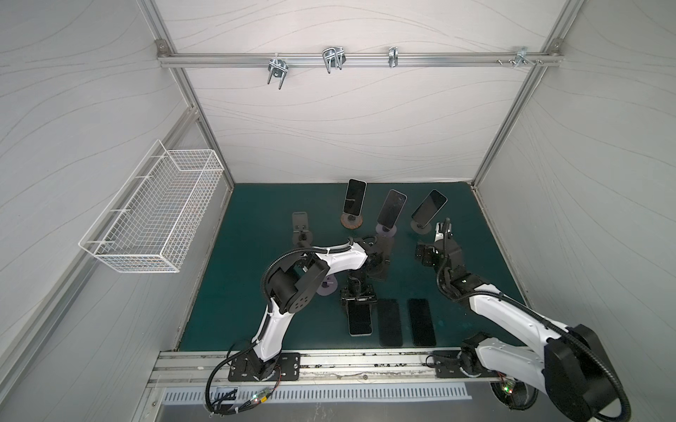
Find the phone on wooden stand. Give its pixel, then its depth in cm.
(357, 188), 102.1 cm
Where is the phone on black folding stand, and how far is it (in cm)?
(423, 330), 81.6 cm
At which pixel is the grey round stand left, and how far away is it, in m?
(302, 237), 1.058 m
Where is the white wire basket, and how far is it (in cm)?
(150, 221), 70.1 cm
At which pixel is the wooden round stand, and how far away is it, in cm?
(350, 222), 110.1 cm
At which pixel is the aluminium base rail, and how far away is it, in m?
(174, 368), 0.763 m
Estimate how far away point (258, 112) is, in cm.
98.9
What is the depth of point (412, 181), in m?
1.271
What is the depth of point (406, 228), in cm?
107.7
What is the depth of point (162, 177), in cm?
75.9
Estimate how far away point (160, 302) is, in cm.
78.5
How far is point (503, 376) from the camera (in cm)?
73.5
